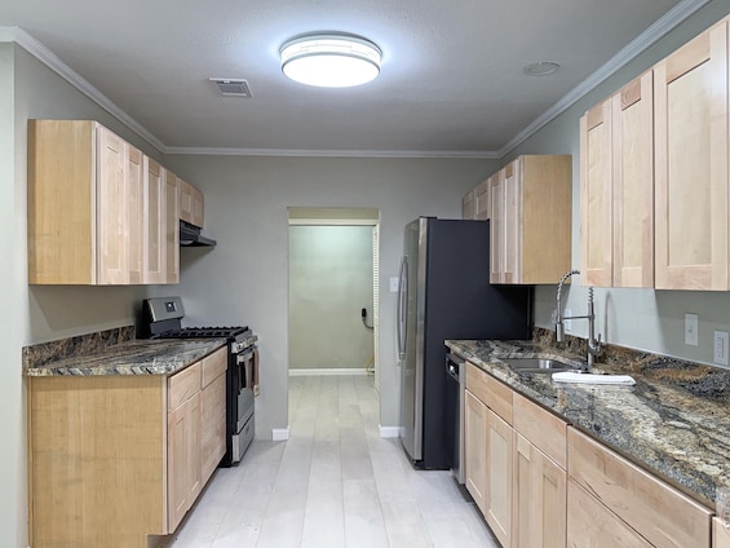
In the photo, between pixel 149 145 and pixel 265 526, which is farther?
pixel 149 145

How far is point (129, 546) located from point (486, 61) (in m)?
2.99

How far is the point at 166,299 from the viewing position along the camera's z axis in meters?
4.28

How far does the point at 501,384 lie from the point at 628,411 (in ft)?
2.84

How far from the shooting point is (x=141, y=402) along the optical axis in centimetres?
257

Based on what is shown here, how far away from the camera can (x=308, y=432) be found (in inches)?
189

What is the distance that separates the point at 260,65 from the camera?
2813mm

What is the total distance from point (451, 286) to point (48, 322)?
2.46 m

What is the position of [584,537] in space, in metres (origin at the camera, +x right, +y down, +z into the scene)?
(0.70, 0.83, 1.67)

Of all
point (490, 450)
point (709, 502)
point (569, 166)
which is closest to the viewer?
point (709, 502)

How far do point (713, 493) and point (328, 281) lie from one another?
694 centimetres

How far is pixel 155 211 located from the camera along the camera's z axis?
3.39 meters

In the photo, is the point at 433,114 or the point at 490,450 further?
the point at 433,114

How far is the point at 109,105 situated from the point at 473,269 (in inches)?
105

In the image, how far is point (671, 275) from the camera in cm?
168

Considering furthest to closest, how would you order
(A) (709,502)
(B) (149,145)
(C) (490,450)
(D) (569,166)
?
(B) (149,145) > (D) (569,166) > (C) (490,450) > (A) (709,502)

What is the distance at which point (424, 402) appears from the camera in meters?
3.77

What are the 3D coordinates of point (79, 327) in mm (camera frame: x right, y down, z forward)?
(-1648, 310, 3076)

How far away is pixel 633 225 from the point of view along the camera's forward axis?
6.24 ft

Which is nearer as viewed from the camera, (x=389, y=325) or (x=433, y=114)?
(x=433, y=114)

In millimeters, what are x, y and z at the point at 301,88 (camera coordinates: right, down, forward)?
(-373, -1095, 3125)

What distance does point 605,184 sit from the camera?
2.09 m

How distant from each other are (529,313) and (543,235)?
767mm
